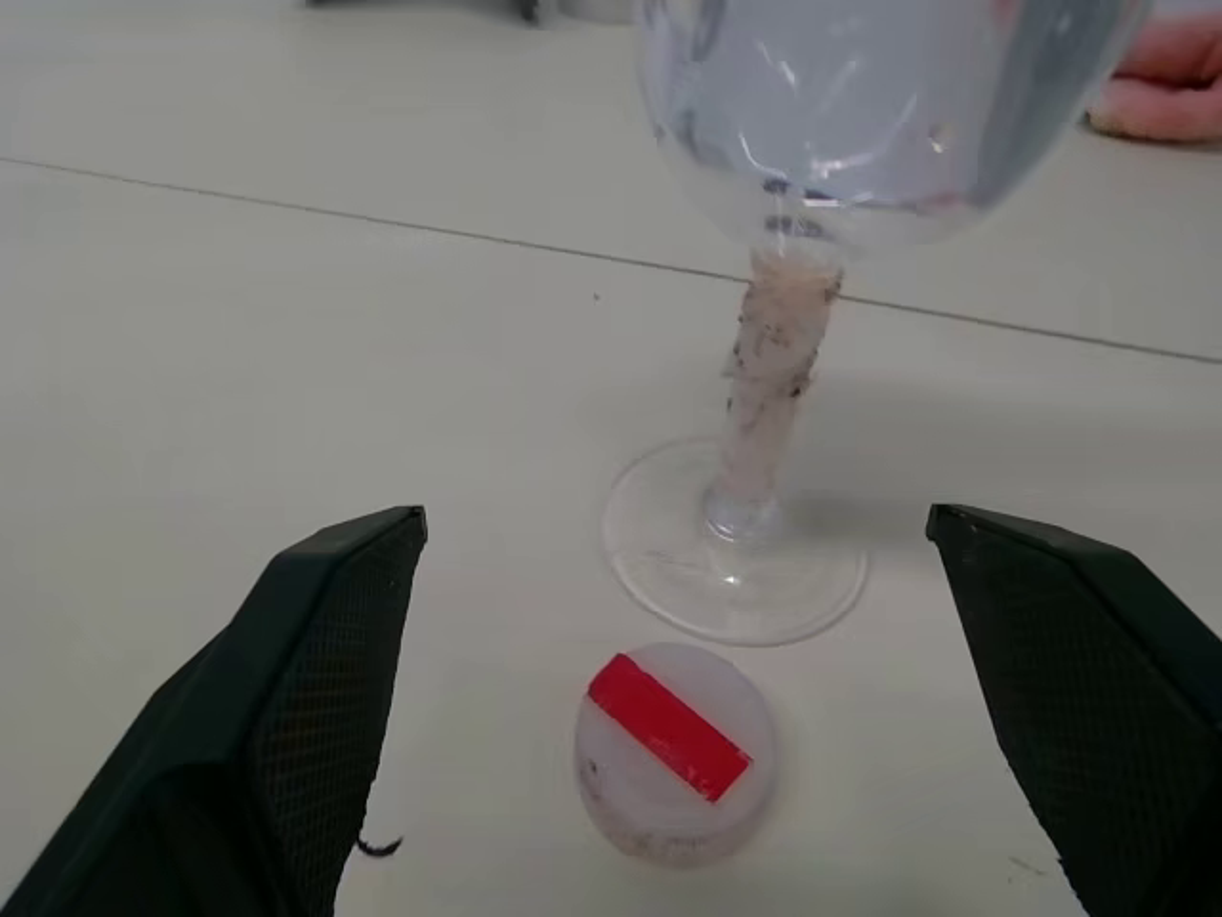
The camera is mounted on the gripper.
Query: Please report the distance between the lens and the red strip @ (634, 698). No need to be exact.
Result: Roughly 16 cm.
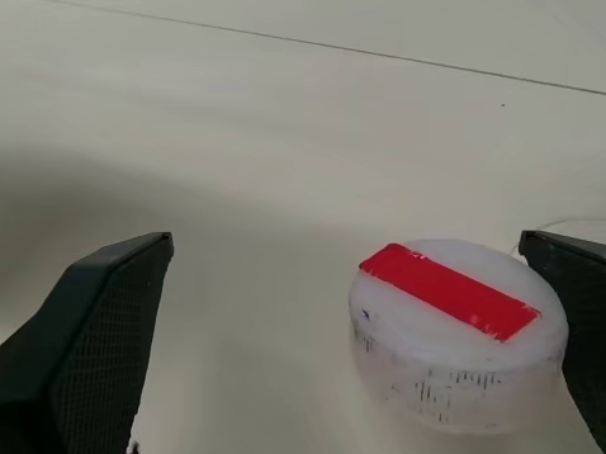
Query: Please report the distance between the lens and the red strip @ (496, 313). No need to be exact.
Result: Roughly 8 cm.
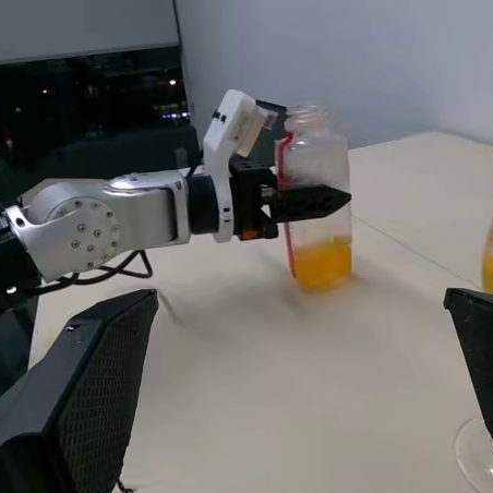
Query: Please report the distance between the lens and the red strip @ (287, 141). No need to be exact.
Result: Roughly 34 cm.
